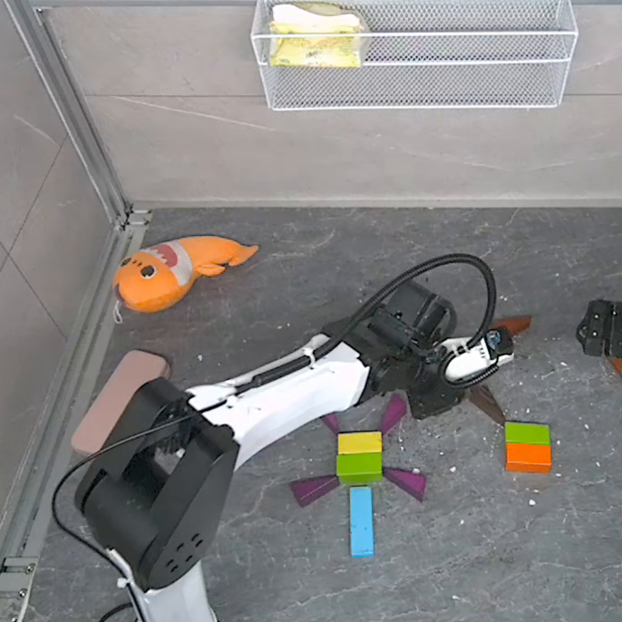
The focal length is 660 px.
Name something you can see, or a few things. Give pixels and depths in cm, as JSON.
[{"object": "orange rectangular block", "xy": [524, 458], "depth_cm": 89.7}, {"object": "purple wedge block", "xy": [322, 484], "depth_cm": 87.3}]
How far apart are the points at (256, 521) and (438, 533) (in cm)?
24.0
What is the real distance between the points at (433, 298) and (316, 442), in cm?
34.7
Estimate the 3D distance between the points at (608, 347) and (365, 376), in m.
0.30
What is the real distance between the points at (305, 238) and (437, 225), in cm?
24.1
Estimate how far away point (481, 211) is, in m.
1.23
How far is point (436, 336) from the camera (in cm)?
74.5
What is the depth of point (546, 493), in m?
0.89
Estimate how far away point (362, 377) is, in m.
0.62
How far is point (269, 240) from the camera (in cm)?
118.4
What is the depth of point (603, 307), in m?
0.79
